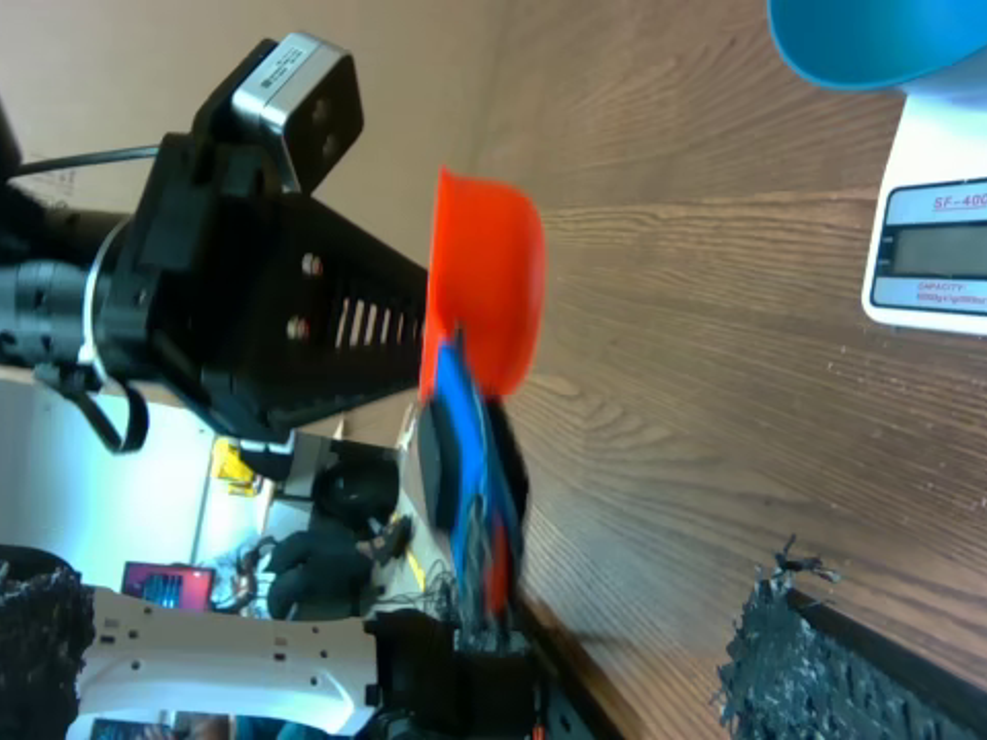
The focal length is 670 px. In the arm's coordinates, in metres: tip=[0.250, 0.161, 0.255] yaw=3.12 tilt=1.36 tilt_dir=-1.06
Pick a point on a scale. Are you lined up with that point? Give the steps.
Scale: pixel (975, 247)
Where the gripper would land if it went straight down: right of the picture
Error right in the picture ~ -0.009 m
Error up in the picture ~ 0.168 m
Picture right, in the arm's axes = (cos(yaw), sin(yaw)) = (cos(3.12), sin(3.12)) = (-1.000, 0.022)
Picture up, in the arm's axes = (-sin(yaw), cos(yaw)) = (-0.022, -1.000)
Move = error right * picture right + error up * picture up = -0.009 * (-1.000, 0.022) + 0.168 * (-0.022, -1.000) = (0.005, -0.168) m
Target = tip + move = (0.250, 0.161) + (0.005, -0.168) = (0.255, -0.007) m
Length of the move = sqrt(0.005**2 + (-0.168)**2) = 0.168 m
Lined up (within 0.02 m)? 0.168 >= 0.02, so no
